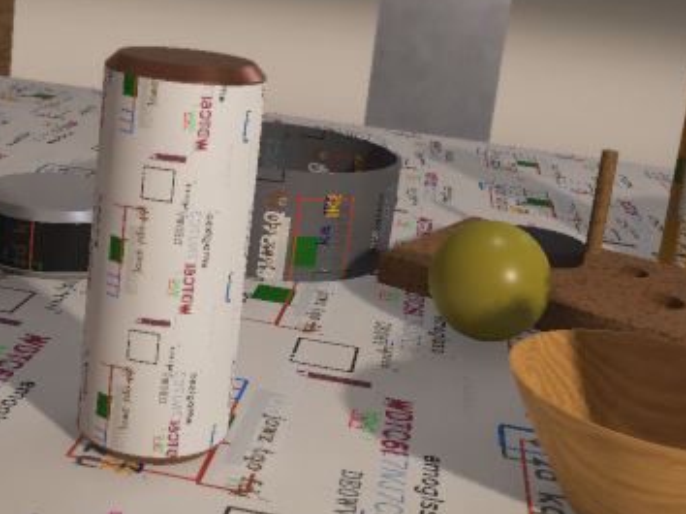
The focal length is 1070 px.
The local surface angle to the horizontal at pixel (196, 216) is 90 deg.
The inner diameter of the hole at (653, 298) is 3 cm.
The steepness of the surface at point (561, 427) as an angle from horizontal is 62 deg.
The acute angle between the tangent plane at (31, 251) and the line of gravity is 0 deg.
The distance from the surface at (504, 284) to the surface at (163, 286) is 20 cm.
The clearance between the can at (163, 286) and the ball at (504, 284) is 14 cm.
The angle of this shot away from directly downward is 73 deg.
